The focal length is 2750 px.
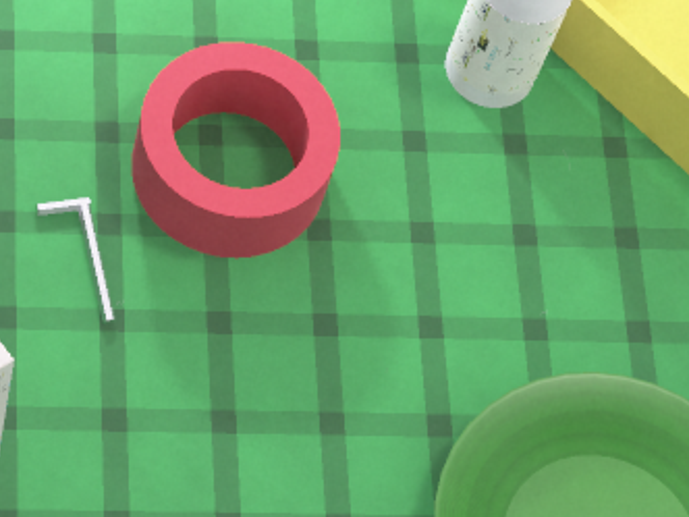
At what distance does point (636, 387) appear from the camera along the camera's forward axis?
151.3cm

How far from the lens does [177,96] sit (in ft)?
4.98

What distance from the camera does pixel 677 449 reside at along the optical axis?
1.51m

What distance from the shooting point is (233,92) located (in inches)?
61.18
